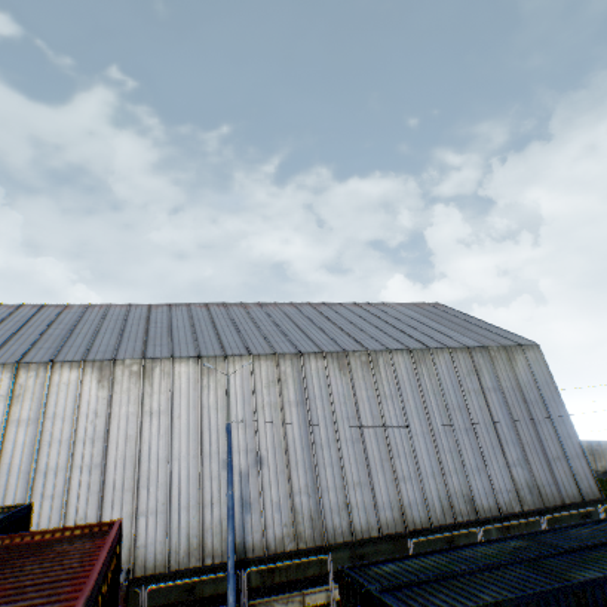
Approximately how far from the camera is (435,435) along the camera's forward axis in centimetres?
2822

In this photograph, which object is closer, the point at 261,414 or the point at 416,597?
the point at 416,597

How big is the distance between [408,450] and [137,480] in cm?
1416

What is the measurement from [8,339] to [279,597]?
1957 centimetres

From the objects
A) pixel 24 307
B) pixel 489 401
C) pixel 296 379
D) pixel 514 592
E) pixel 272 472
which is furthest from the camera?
pixel 24 307

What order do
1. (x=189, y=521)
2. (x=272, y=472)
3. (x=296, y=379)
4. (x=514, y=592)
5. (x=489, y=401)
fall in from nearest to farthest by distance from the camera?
(x=514, y=592), (x=189, y=521), (x=272, y=472), (x=296, y=379), (x=489, y=401)

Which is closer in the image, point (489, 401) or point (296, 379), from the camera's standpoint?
point (296, 379)

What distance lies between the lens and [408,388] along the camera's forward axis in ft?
95.8

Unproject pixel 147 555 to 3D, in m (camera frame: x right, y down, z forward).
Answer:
(-6.69, 10.80, 22.23)

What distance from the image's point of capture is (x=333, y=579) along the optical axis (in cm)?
2153

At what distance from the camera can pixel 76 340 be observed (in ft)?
92.6

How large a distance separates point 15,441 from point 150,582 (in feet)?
28.5

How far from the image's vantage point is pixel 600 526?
1899cm

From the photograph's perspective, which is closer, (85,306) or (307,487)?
(307,487)

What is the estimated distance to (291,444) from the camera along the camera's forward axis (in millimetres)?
25933

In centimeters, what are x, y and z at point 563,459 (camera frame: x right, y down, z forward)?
(1581, 935, 2963)

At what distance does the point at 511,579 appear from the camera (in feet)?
46.5

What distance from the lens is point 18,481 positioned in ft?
73.0

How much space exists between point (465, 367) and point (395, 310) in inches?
428

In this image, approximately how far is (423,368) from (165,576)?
57.0ft

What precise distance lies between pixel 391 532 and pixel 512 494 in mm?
7809

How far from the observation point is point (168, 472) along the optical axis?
78.0 feet

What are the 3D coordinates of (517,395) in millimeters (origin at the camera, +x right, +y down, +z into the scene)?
(13759, 5821, 30927)
